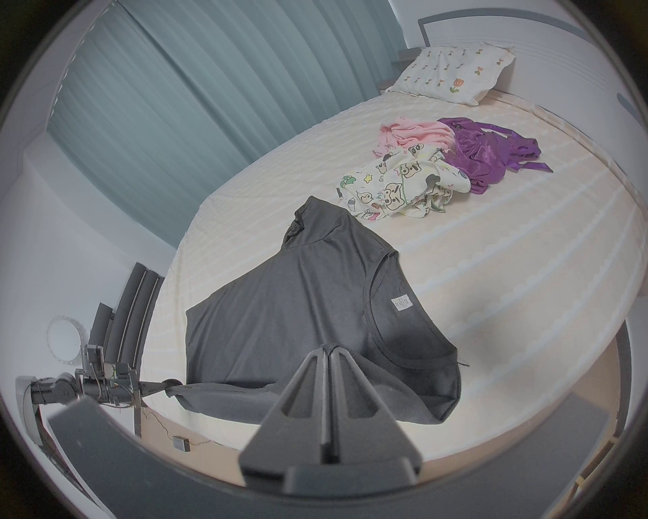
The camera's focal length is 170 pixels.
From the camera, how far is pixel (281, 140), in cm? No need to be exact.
Somewhere near 128 cm.

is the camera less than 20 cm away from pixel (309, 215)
no

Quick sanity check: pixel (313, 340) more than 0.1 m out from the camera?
yes

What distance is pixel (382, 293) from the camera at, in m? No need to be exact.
Depth: 0.26 m.

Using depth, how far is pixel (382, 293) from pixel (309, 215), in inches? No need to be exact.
Close to 11 in.

